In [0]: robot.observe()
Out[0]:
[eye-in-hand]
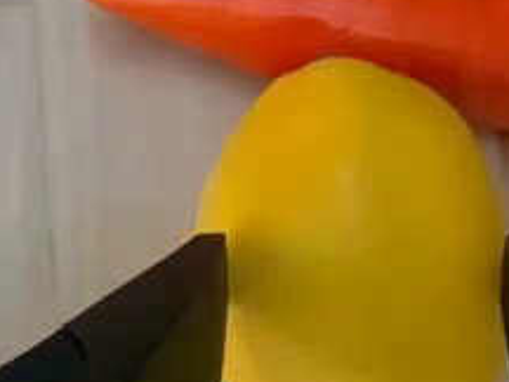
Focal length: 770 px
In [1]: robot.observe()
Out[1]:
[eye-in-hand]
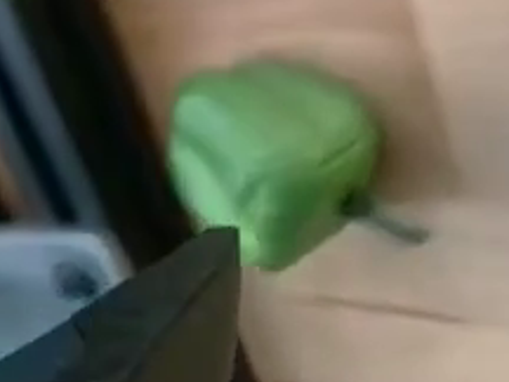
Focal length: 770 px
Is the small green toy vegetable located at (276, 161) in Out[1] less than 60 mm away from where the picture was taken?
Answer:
nope
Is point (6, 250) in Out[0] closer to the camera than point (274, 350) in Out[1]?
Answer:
yep
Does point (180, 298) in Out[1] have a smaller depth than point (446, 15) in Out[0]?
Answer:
yep
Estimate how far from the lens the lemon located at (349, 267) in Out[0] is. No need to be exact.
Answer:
109 mm
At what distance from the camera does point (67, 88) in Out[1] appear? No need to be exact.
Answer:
156 mm
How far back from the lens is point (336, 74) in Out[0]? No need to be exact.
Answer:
123 mm
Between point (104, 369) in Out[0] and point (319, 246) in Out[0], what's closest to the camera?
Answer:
point (104, 369) in Out[0]
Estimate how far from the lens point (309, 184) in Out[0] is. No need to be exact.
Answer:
114 mm
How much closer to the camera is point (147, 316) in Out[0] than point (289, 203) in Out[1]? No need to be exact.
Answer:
53 mm
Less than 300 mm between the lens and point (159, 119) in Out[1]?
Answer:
yep
